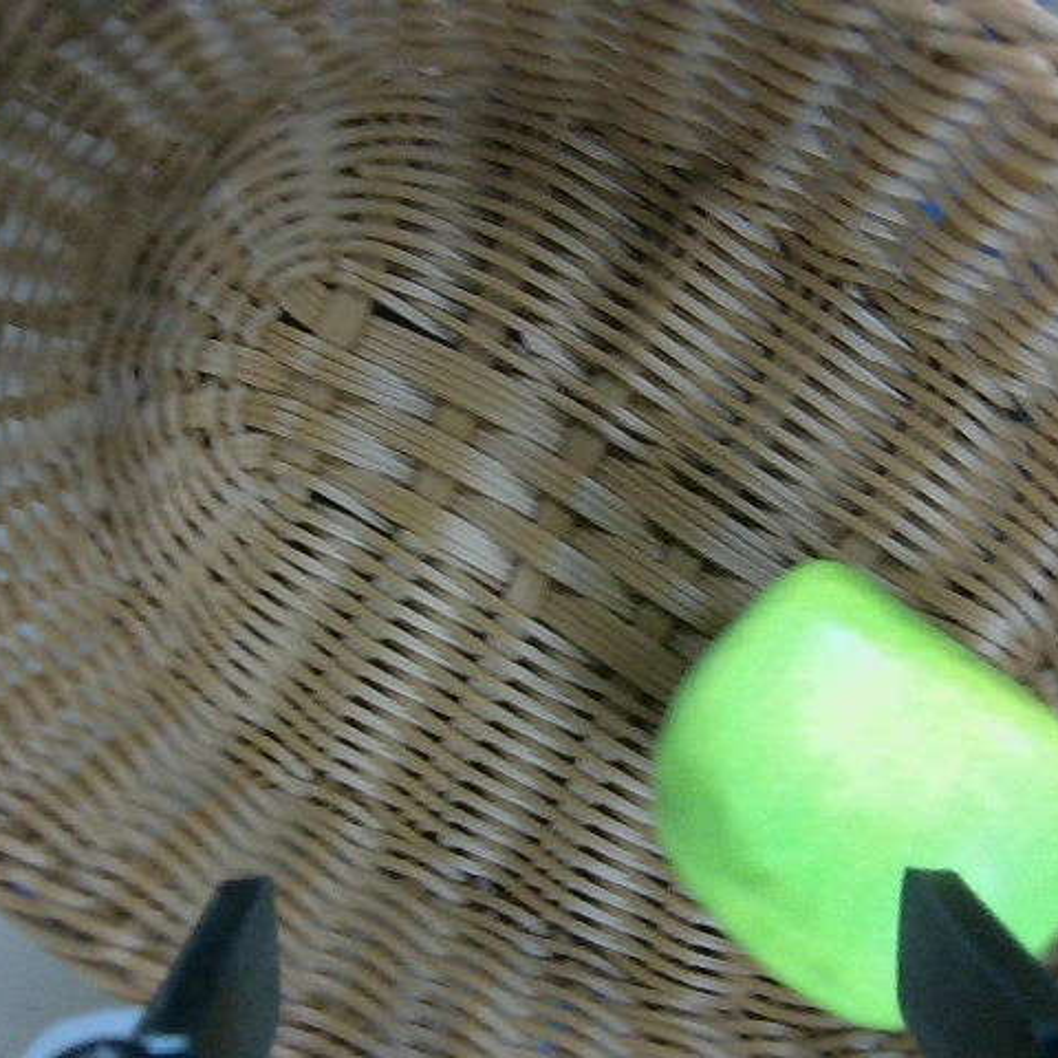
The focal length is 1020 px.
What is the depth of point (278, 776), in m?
0.249
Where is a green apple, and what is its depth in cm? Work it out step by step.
Location: (843, 748)
Edge pixels: (687, 675), (1051, 944)
Size in pixels = sqrt((1051 - 687)**2 + (944 - 675)**2) = 453 px
Real size ~ 8.1 cm
Depth = focal length * real size / size in pixels = 1020 * 8.1 / 453 = 18.2 cm
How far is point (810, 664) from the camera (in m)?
0.186
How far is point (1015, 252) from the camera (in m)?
0.207
